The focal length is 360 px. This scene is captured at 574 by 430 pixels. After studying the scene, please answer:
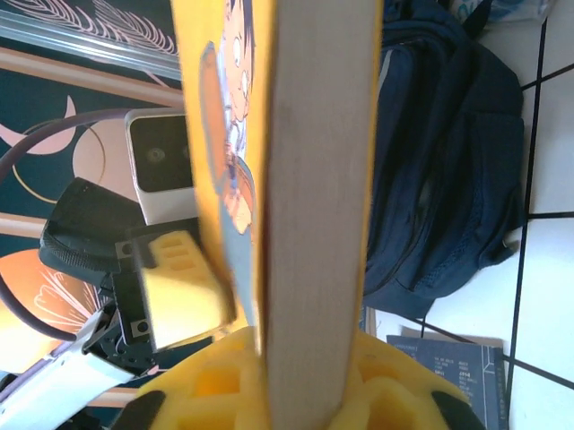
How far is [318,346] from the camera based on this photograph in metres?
0.06

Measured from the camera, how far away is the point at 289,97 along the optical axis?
2.06 inches

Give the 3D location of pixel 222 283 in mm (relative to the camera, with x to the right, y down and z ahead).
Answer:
(-25, 25, 138)

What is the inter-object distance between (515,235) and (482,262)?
2.9 cm

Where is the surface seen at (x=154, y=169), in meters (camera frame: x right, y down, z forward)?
(-0.074, -0.027, 0.197)

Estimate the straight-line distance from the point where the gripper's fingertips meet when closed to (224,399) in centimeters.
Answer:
3.4

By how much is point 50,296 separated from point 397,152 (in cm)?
76.0

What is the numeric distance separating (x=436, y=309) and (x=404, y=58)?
8.69 inches

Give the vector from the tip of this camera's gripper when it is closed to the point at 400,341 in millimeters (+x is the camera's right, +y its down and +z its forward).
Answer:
(114, 91, 268)

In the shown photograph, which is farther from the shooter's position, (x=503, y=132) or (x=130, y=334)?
(x=503, y=132)

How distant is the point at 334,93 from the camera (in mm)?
54

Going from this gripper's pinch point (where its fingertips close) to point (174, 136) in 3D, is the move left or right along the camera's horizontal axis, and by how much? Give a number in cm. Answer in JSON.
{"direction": "left", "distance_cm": 6.4}

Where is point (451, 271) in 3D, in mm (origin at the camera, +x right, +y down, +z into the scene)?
(132, 43, 283)

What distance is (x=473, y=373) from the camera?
0.866 ft

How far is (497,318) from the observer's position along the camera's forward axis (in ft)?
0.84

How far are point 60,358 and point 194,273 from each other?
266 millimetres

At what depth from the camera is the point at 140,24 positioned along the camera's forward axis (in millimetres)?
686

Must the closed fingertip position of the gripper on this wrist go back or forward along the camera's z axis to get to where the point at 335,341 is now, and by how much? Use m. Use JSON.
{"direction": "back", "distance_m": 0.031}

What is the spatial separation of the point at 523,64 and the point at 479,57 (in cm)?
3.3

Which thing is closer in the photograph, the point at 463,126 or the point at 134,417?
the point at 134,417

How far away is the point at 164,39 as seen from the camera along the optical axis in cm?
72.9

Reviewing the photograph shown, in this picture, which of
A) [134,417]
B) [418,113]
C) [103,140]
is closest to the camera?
[134,417]

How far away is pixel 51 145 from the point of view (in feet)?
2.46

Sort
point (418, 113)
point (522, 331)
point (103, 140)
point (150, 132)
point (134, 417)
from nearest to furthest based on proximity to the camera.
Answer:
point (134, 417)
point (150, 132)
point (522, 331)
point (418, 113)
point (103, 140)

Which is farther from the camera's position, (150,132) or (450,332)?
(450,332)

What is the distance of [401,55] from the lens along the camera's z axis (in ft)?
0.97

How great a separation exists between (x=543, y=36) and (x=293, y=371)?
316mm
